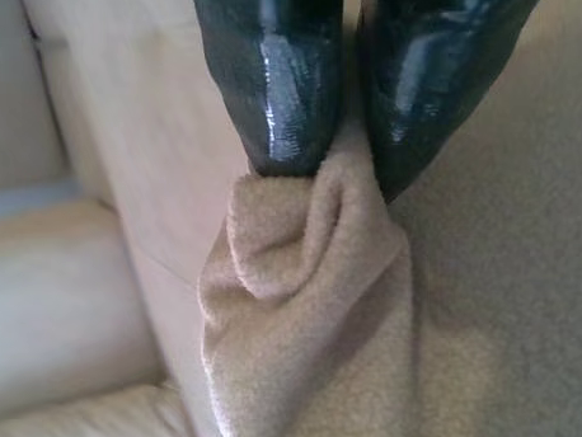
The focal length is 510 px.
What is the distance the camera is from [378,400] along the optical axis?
0.083m

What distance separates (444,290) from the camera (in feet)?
0.306

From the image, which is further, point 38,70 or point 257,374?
point 38,70

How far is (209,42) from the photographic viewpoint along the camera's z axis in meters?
0.064

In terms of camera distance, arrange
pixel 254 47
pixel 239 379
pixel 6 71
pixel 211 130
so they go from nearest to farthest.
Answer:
pixel 254 47 → pixel 239 379 → pixel 211 130 → pixel 6 71

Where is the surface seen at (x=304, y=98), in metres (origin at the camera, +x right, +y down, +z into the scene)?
(0.002, -0.015, 0.065)

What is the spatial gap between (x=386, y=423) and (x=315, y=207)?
39mm

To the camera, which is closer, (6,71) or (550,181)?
(550,181)

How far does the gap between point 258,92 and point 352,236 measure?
2.3 centimetres

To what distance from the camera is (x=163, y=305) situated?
749 millimetres

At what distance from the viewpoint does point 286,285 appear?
0.251ft

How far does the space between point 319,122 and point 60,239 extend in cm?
87.7

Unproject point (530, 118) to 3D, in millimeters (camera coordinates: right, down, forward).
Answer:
(45, -19, 96)

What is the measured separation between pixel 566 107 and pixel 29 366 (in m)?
0.970

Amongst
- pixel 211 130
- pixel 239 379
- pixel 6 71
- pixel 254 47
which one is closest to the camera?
pixel 254 47

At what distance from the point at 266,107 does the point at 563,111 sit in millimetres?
61

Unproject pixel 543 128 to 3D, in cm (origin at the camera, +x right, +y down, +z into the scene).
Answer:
(4.7, -1.7, 9.5)

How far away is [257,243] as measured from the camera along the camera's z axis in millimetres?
79

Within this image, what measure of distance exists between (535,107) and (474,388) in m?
0.053

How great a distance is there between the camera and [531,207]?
0.093 metres

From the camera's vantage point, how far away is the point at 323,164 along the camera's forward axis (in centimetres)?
7.5

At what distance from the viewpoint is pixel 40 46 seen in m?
1.081
